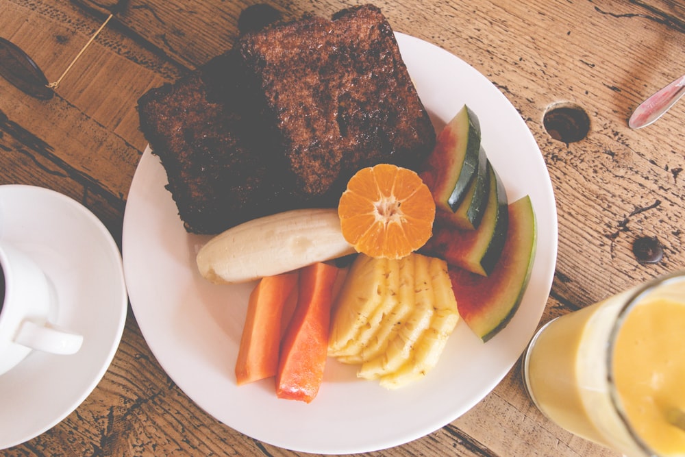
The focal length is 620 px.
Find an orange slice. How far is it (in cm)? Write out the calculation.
Position in the image: (386, 212)
Opposite edges: (340, 199), (432, 225)
Size in the image = sqrt((432 - 340)^2 + (225 - 199)^2) = 96 px
Physical size: about 5.6 cm
Depth = focal length * physical size / size in the image = 620 * 5.6 / 96 = 36.2 cm
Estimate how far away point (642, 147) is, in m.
0.429
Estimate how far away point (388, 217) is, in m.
0.367
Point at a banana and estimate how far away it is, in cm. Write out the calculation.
Position in the image: (272, 246)
Opposite edges: (197, 264), (340, 229)
Size in the image = sqrt((340 - 197)^2 + (264 - 229)^2) = 147 px
Physical size: about 9.0 cm
Depth = focal length * physical size / size in the image = 620 * 9.0 / 147 = 38.0 cm
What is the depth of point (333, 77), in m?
0.374
